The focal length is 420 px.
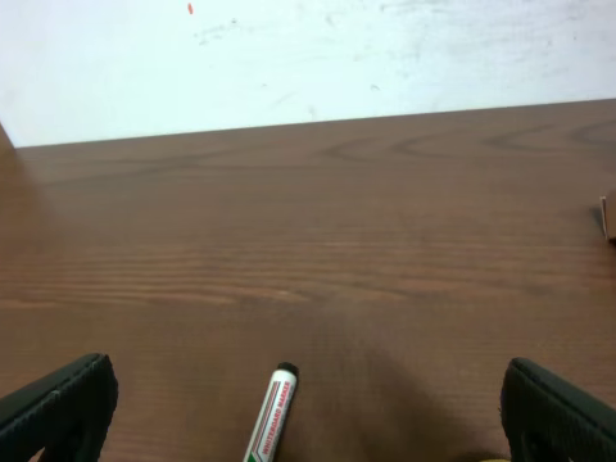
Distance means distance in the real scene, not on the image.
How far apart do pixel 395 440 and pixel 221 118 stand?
502mm

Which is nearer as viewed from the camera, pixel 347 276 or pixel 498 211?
pixel 347 276

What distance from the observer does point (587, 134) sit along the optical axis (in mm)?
485

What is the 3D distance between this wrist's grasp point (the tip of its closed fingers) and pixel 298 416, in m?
0.177

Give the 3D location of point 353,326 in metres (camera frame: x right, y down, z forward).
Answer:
(0.033, 0.069, 0.303)

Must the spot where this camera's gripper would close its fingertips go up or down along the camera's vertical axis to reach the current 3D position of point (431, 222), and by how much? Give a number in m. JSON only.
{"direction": "up", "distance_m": 0.042}

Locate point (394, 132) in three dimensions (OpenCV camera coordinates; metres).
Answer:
(0.113, -0.128, 0.545)

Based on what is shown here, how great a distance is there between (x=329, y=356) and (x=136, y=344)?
0.147 metres

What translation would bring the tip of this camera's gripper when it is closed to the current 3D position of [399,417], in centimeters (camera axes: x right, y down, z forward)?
(5.6, 7.6, 15.0)

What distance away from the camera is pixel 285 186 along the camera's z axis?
1.549ft

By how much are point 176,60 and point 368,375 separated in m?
0.490

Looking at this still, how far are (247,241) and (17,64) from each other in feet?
1.554

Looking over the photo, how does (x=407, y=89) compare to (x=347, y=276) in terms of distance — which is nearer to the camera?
(x=347, y=276)

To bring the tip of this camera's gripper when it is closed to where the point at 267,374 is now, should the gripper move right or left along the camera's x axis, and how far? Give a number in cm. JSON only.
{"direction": "left", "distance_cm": 2.6}

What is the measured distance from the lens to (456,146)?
49.8 cm

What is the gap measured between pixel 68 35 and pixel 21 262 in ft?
1.081

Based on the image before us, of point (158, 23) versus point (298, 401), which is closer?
point (298, 401)

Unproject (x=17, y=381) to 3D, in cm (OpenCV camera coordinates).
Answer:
(-21.1, 11.0, 29.8)

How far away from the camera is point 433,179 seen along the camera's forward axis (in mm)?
448

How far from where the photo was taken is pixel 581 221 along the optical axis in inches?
14.40

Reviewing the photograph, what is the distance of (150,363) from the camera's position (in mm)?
298

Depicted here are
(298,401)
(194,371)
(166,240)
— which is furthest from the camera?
(166,240)

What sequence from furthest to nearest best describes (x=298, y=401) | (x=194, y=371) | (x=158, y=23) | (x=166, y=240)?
(x=158, y=23) > (x=166, y=240) > (x=194, y=371) > (x=298, y=401)

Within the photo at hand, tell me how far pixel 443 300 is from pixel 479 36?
14.75 inches

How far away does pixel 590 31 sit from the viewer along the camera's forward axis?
1.652ft

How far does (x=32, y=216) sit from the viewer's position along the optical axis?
19.22 inches

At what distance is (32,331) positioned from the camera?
337 millimetres
